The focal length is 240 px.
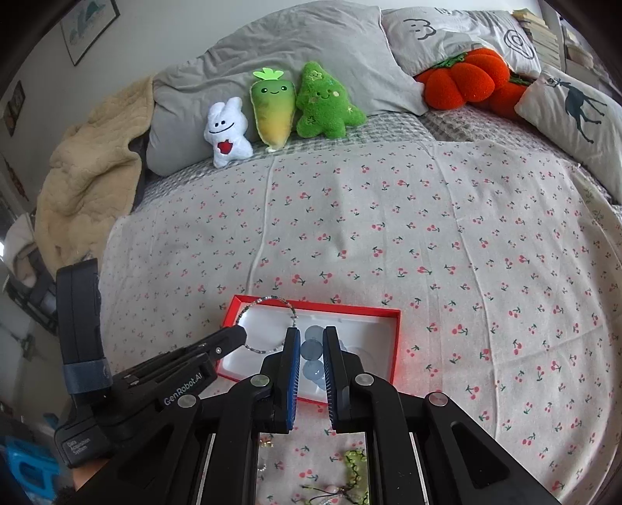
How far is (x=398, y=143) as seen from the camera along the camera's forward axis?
37.6 cm

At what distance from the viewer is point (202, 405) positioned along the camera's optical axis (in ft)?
0.213

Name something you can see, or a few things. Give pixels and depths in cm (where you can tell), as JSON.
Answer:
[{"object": "carrot plush", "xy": [272, 111], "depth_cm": 45.5}, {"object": "green tree plush", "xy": [325, 103], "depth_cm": 43.3}, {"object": "white plush", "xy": [228, 132], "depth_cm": 49.0}, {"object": "deer-print pillow", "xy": [572, 103]}, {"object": "orange pumpkin cushion", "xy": [467, 80]}, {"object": "grey pillows", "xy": [296, 43]}]

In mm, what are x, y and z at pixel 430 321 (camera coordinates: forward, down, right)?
(234, 53, 129)

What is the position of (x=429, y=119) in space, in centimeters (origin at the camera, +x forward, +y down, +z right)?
(52.1, -44.3, 33.6)

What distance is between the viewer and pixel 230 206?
1.330ft

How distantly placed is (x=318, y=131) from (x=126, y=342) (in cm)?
59.9

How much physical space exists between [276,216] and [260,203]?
0.143 feet

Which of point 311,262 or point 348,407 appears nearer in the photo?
point 348,407

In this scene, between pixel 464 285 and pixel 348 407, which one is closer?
pixel 348 407

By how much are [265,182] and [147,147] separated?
0.583 meters

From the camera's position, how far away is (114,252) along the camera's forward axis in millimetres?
519

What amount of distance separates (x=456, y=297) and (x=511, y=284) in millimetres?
86

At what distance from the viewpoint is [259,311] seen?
0.255m

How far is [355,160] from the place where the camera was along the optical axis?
36.6cm

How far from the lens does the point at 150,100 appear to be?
21.73 inches

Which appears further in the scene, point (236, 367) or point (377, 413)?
point (236, 367)

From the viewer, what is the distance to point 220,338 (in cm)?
17.7
